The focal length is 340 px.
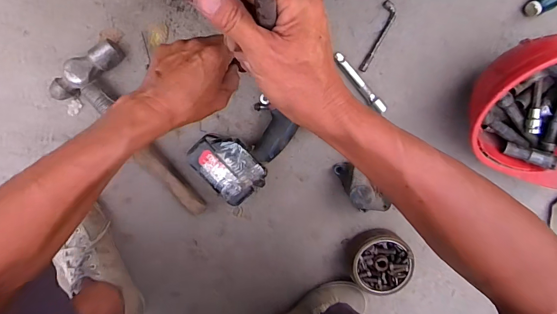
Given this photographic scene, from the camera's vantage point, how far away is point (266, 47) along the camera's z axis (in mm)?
244

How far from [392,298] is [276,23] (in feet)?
1.861

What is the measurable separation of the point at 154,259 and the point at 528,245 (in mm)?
552

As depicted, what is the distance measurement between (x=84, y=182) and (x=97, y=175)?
0.013 meters

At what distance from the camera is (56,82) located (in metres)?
0.533

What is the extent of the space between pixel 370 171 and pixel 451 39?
0.412 metres

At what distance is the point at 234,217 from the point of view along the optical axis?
606mm

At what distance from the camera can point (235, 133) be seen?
0.581m

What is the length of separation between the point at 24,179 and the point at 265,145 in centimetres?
31.2

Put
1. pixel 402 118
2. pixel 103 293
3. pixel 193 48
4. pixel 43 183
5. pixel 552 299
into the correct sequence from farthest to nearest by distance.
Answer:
pixel 402 118
pixel 103 293
pixel 193 48
pixel 43 183
pixel 552 299

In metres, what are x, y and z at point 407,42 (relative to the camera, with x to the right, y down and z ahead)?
(0.213, -0.189, 0.566)

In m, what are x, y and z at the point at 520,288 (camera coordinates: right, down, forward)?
(0.180, 0.098, 0.254)

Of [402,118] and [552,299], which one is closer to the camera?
[552,299]

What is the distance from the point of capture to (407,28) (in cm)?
56.1

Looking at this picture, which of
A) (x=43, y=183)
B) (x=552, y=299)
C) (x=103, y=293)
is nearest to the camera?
(x=552, y=299)

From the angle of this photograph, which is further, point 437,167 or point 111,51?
point 111,51

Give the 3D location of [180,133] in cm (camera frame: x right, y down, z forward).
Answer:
(-16.6, -4.0, 57.6)

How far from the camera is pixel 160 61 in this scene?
1.239 ft

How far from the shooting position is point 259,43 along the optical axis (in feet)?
0.800

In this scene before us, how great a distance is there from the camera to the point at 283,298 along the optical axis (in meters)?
0.625

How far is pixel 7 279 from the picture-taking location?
0.309 m

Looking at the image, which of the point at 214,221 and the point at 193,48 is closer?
the point at 193,48

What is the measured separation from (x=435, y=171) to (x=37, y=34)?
62.6 cm
